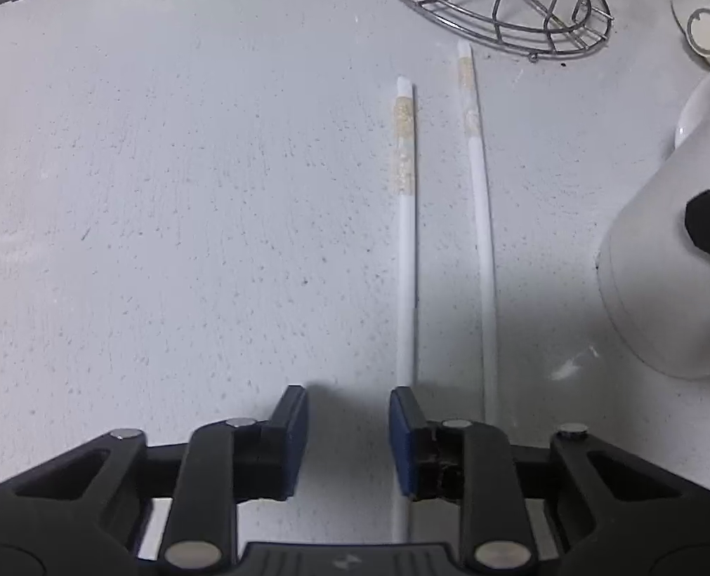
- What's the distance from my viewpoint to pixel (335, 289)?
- 19.6 centimeters
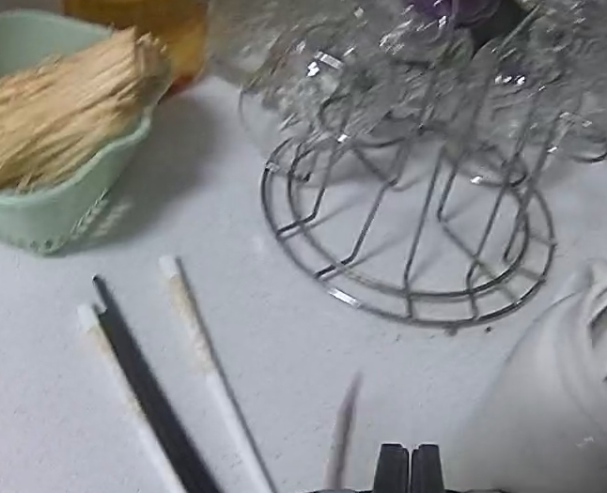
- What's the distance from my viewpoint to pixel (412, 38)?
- 31.3 centimeters
